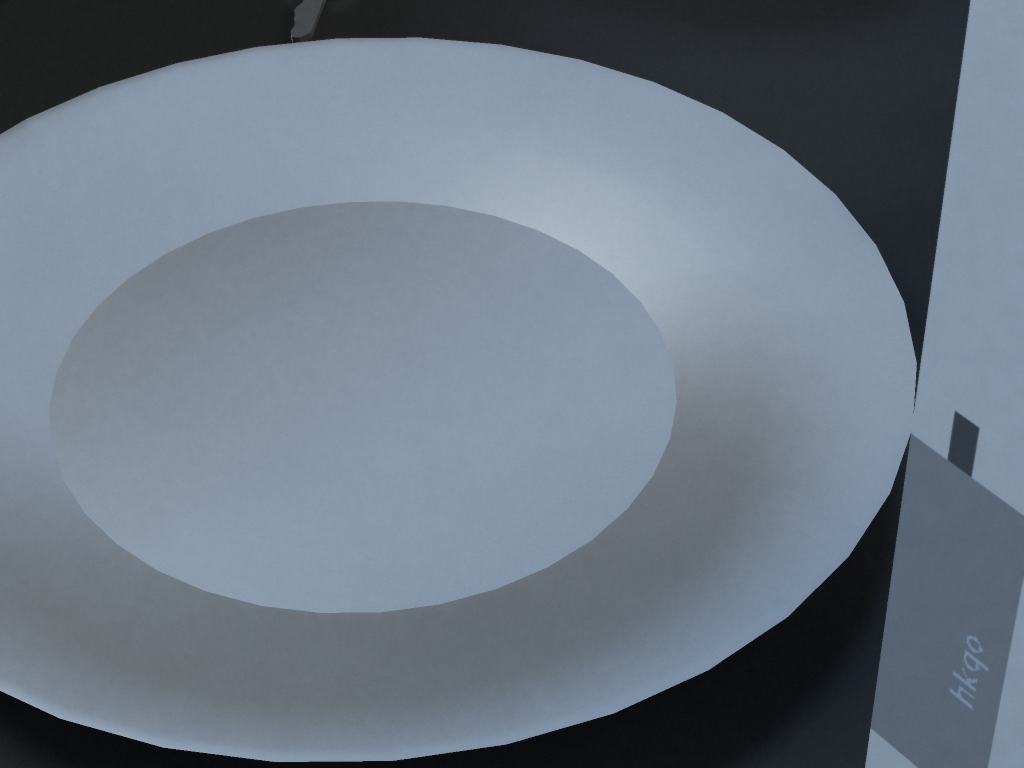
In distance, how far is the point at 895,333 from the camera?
0.549 m

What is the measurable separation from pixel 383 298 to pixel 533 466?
0.070m

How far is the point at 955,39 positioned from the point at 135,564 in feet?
0.965

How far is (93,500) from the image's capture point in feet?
1.740

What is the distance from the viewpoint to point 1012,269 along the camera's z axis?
0.254 m

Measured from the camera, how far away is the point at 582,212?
604 mm

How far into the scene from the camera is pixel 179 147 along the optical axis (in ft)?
2.027

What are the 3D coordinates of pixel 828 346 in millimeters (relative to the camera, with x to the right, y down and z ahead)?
(73, -9, 552)

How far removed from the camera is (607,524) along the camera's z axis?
20.62 inches

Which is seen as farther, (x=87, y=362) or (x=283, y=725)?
(x=87, y=362)

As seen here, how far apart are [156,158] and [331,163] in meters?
0.045

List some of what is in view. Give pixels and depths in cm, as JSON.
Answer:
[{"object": "plate", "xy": [418, 397], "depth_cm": 55.6}]

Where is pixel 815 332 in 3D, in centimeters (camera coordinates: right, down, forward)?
(7.0, -1.2, 55.7)

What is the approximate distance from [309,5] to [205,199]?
0.101 m

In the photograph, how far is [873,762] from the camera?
0.317 metres

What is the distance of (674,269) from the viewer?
586mm

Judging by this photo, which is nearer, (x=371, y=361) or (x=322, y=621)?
(x=322, y=621)

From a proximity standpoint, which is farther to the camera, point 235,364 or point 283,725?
point 235,364
